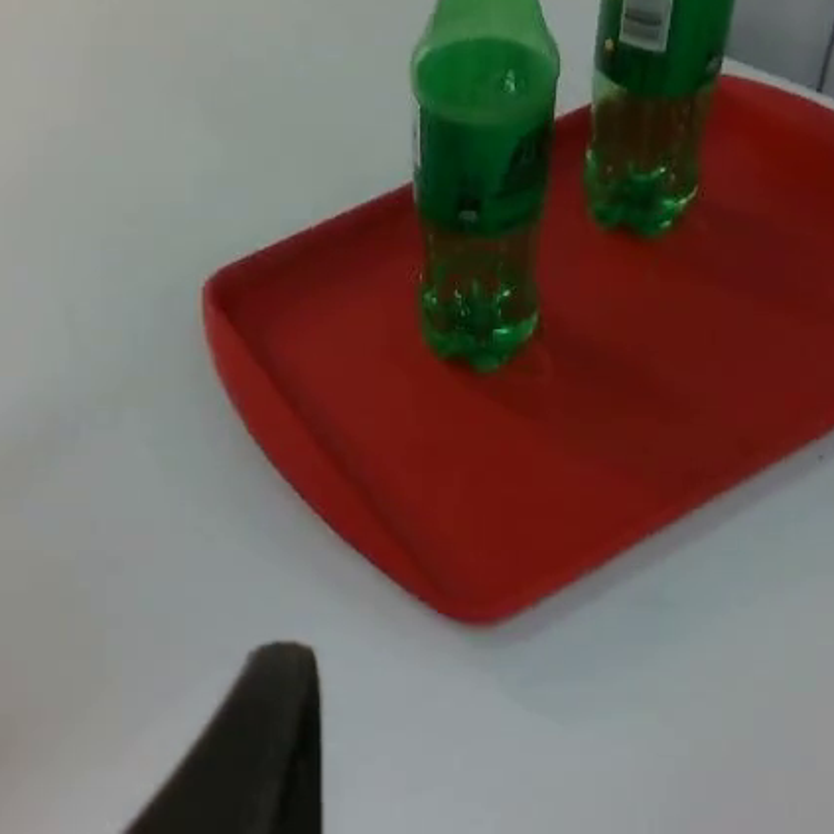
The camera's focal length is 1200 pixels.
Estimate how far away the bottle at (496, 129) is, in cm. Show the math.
True size ≈ 5.6 cm
Opposite edges: (417, 129), (551, 129)
Apparent size = 551 - 417 = 134 px
Distance from the camera = focal length * true size / apparent size = 1200 * 5.6 / 134 = 50.1 cm
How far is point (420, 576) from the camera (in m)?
0.51
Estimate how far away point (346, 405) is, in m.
0.59
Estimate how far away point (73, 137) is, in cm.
75.1
